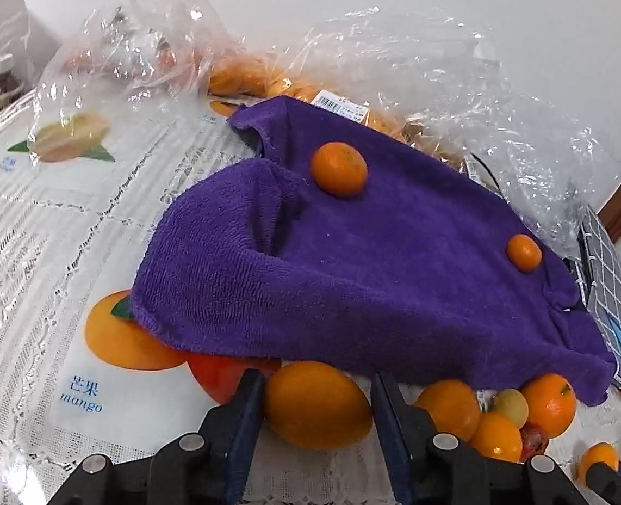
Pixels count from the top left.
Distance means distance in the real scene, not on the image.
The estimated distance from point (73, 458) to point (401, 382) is 0.147 m.
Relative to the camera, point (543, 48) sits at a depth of 0.350 m.
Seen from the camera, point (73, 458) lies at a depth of 0.073 m.
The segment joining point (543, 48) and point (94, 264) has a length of 0.600 m.
